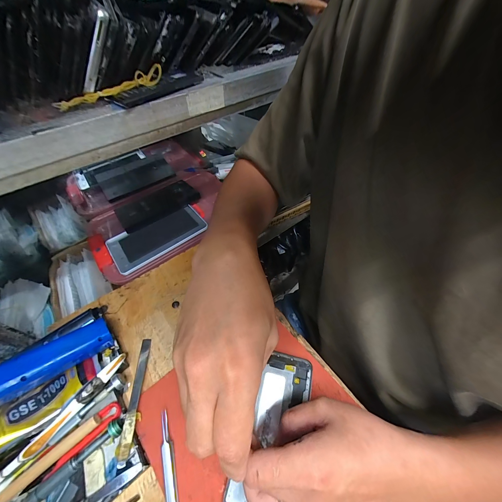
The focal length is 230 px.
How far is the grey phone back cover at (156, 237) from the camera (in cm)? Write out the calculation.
Edge pixels: (112, 260), (200, 215)
Actual size across the view ≈ 19.9 cm
Size in pixels = √((200 - 112)² + (260 - 215)²) = 99 px
Depth = focal length · actual size / size in pixels = 230 · 19.9 / 99 = 46.2 cm
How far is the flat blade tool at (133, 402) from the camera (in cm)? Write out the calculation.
Edge pixels: (150, 339), (119, 464)
Actual size across the view ≈ 15.1 cm
Size in pixels = √((150 - 119)² + (464 - 339)²) = 129 px
Depth = focal length · actual size / size in pixels = 230 · 15.1 / 129 = 26.9 cm
